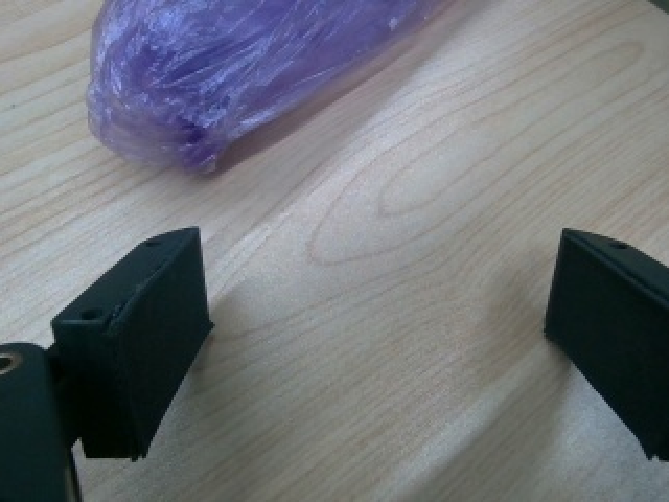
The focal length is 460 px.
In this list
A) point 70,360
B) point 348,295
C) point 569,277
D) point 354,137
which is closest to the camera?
point 70,360

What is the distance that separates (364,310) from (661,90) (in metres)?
0.112

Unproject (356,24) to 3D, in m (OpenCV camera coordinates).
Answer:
(0.006, -0.063, 0.127)

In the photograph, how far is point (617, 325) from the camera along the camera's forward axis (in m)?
0.072

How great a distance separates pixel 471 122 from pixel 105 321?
0.107 meters

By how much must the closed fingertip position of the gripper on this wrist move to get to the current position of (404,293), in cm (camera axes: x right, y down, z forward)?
(0.5, 0.2, -0.8)

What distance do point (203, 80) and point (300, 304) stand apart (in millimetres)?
56

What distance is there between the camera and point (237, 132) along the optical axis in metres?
0.112

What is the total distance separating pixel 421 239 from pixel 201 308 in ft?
0.177

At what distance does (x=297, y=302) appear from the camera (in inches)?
4.15

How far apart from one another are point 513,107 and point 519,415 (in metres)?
0.085

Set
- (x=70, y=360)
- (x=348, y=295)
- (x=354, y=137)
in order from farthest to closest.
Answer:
(x=354, y=137)
(x=348, y=295)
(x=70, y=360)

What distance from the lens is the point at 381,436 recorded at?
0.302 ft

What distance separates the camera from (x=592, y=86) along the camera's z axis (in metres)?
0.133

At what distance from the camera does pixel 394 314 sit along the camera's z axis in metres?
0.104

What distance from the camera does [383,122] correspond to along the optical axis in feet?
0.422

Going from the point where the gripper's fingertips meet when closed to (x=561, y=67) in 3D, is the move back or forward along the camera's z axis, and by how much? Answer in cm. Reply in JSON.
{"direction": "forward", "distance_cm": 2.4}

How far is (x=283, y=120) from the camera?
13.0cm

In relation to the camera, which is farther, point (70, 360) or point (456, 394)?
point (456, 394)

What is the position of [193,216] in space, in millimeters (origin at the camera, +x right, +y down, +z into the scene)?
(-36, -9, 116)

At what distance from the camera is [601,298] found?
75 mm

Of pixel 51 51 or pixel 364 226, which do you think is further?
pixel 51 51

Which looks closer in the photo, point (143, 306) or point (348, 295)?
point (143, 306)

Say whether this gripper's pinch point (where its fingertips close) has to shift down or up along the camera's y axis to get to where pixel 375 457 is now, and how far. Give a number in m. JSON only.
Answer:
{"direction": "down", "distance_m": 0.034}

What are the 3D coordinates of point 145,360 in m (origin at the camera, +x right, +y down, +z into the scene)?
(-0.028, 0.016, 0.068)

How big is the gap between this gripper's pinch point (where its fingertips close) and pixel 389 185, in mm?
26

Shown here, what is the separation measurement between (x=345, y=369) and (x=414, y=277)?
2.7 centimetres
